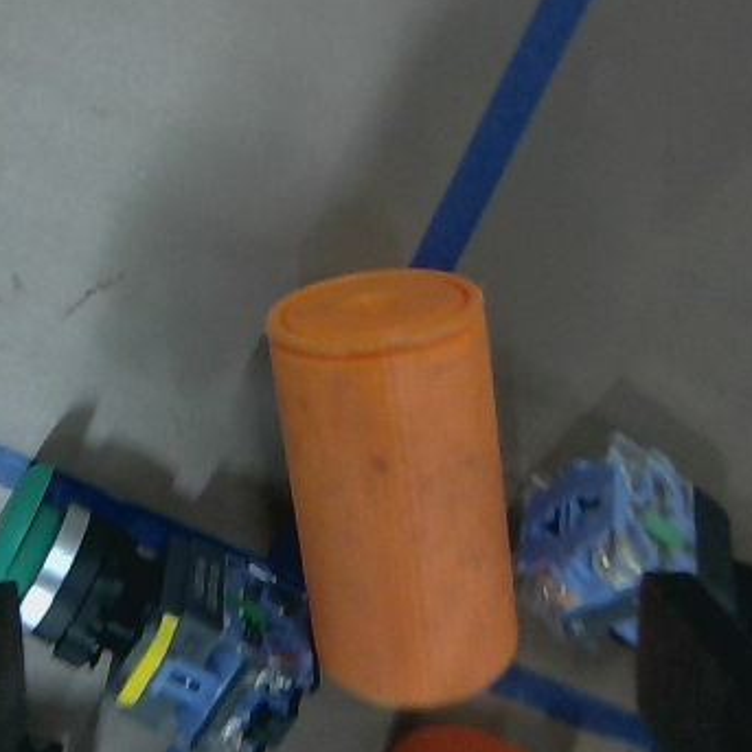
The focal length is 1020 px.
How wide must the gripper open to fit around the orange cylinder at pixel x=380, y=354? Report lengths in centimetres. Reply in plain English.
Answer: The orange cylinder at pixel x=380, y=354 measures 4.3 cm across.
